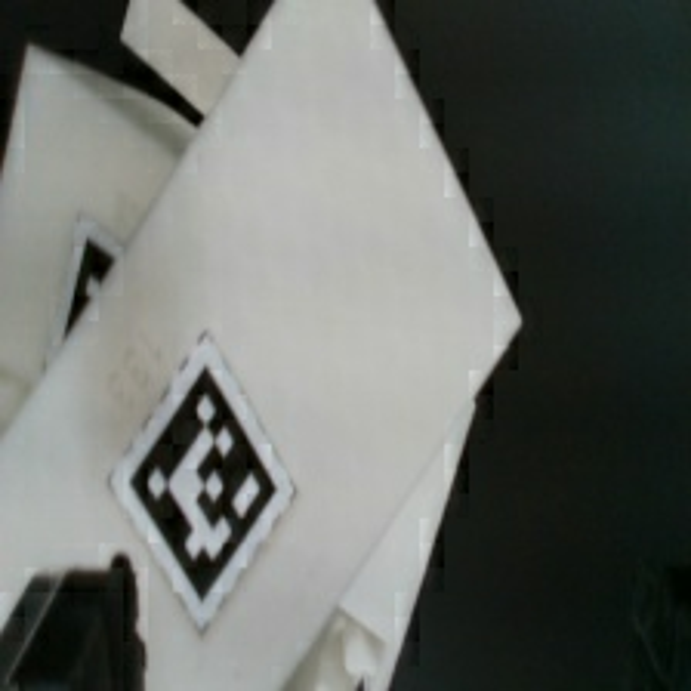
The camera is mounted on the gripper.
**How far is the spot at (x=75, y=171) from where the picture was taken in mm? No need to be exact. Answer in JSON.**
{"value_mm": 114}

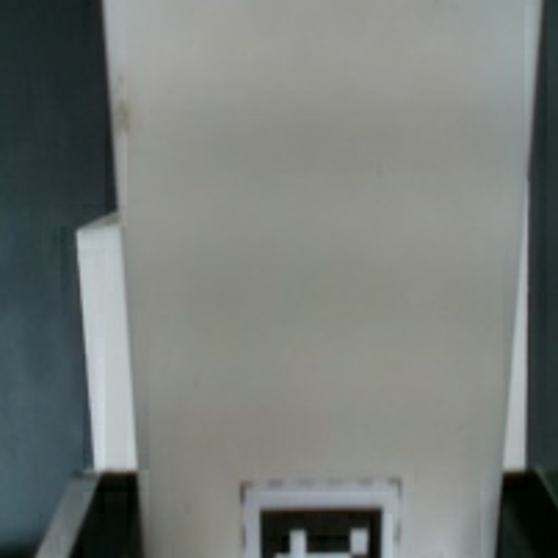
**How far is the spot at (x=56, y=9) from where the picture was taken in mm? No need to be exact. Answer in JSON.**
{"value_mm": 246}

